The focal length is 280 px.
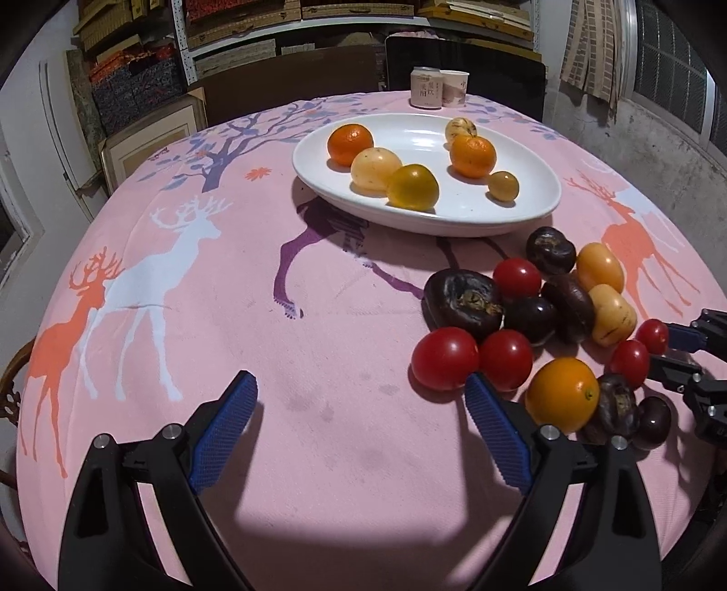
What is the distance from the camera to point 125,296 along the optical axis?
17.2 centimetres

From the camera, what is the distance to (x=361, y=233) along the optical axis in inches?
8.01

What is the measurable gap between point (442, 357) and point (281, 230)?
15.9cm

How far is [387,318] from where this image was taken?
15.6cm

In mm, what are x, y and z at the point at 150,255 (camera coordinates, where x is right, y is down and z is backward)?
(-193, -41, -204)

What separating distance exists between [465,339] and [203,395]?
5.28 inches

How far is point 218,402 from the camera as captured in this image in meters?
0.09

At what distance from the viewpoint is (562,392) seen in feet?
0.29

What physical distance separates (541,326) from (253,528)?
0.547 ft

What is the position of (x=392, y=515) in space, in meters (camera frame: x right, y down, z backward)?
(0.014, 0.090, -0.090)

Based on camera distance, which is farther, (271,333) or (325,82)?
(325,82)

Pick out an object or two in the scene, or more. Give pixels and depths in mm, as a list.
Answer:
- red tomato (444, 358): 113 mm
- white oval plate (536, 200): 200 mm
- orange (562, 393): 88 mm
- pink cloth (273, 455): 108 mm

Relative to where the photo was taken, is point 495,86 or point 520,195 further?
point 495,86

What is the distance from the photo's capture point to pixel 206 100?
0.92 metres

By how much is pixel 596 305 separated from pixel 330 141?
10.14 inches

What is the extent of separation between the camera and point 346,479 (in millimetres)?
102

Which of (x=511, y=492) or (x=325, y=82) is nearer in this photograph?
(x=511, y=492)

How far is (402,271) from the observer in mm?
178
